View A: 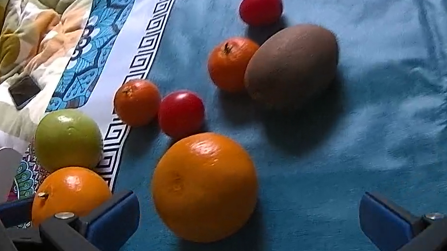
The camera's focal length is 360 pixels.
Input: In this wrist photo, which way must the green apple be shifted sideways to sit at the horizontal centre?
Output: right
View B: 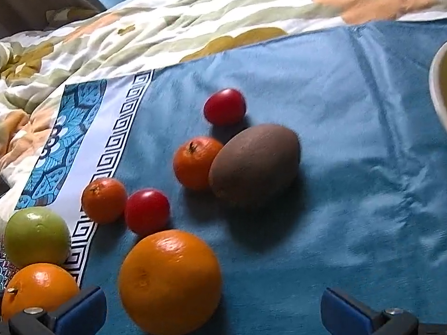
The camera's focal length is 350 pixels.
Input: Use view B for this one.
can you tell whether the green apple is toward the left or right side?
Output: left
